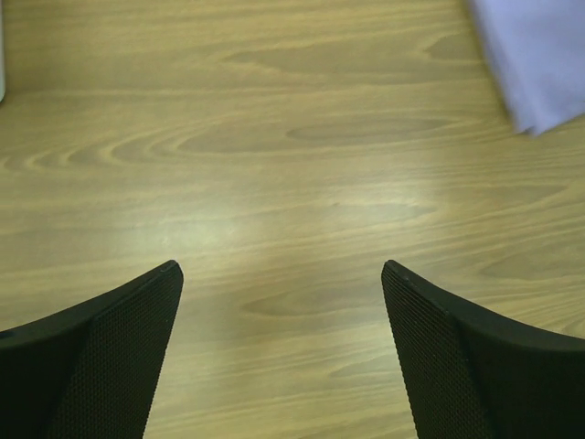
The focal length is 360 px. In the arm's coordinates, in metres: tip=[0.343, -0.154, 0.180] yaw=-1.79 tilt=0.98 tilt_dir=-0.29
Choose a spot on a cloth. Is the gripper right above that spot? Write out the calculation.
Cloth: at (533, 38)
Spot straight below the gripper: (268, 263)
Gap right in the picture: about 0.247 m
Gap up in the picture: about 0.209 m
Picture right, in the arm's axes = (cos(yaw), sin(yaw)) = (cos(-1.79), sin(-1.79)) = (-0.217, -0.976)
Picture up, in the arm's axes = (-sin(yaw), cos(yaw)) = (0.976, -0.217)
Move = gap right * picture right + gap up * picture up = 0.247 * (-0.217, -0.976) + 0.209 * (0.976, -0.217) = (0.150, -0.286) m
Target = tip + move = (0.343, -0.154) + (0.150, -0.286) = (0.493, -0.440) m
Length of the move = sqrt(0.150^2 + (-0.286)^2) = 0.323 m
Lined up (within 0.02 m)? 0.323 >= 0.02, so no
